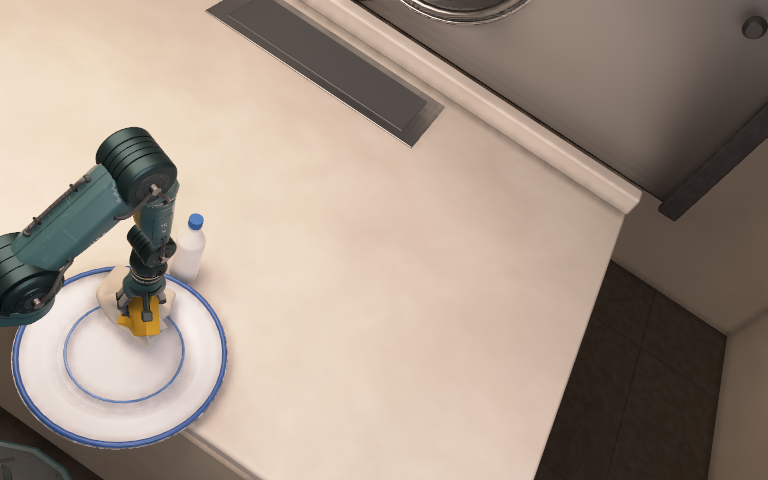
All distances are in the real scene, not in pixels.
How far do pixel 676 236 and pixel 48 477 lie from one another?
2918 millimetres

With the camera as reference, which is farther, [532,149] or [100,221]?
[532,149]

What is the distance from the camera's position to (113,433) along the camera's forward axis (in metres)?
1.38

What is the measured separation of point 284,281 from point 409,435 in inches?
19.63

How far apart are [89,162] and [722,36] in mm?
1912

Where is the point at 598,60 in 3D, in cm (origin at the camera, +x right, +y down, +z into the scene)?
(74.2, -62.1, 236.0)

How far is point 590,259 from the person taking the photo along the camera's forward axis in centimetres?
225.0

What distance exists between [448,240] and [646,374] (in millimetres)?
1719

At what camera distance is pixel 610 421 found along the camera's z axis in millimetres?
3011

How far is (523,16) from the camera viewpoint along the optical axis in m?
2.38

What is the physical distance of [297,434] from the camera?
153.1cm

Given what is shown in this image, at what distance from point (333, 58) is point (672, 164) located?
127.4 cm

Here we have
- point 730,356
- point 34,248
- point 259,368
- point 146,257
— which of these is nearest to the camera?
point 34,248

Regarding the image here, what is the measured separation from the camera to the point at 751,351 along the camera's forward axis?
3330 mm

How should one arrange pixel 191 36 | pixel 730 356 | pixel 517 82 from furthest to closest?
1. pixel 730 356
2. pixel 517 82
3. pixel 191 36

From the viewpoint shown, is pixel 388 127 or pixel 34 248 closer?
pixel 34 248

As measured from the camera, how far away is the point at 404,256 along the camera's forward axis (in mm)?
1965

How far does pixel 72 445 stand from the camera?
1872 millimetres

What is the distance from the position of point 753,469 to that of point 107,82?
2.80 metres

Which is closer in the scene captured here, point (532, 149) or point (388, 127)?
point (388, 127)

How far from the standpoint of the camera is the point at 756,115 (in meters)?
2.18

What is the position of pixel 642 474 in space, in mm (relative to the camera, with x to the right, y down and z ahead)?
(1099, 997, 2902)

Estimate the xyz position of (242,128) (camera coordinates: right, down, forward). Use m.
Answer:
(-0.422, -0.333, 2.038)
